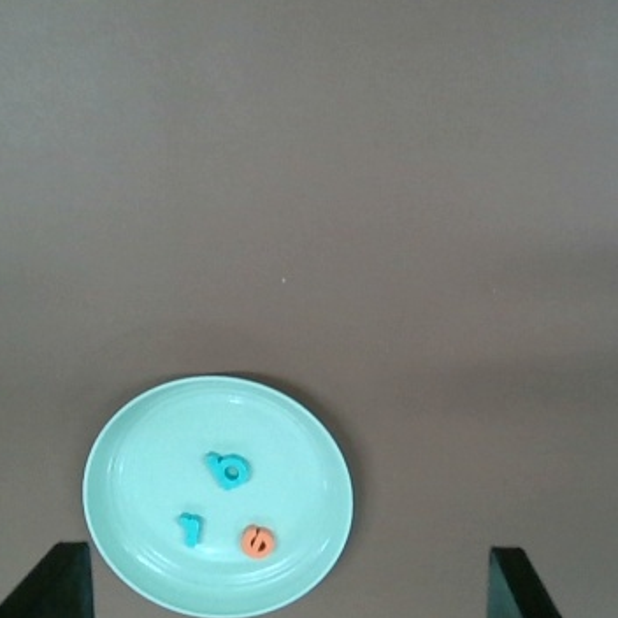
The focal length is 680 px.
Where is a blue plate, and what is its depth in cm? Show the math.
Position in the image: (171, 510)
Opposite edges: (85, 497), (352, 497)
Size in pixels = 352 - 85 = 267 px
Real size ~ 19.6 cm
Distance = focal length * real size / size in pixels = 680 * 19.6 / 267 = 49.9 cm
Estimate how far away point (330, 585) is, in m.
0.541
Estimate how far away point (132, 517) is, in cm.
51.8
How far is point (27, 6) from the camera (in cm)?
43.5
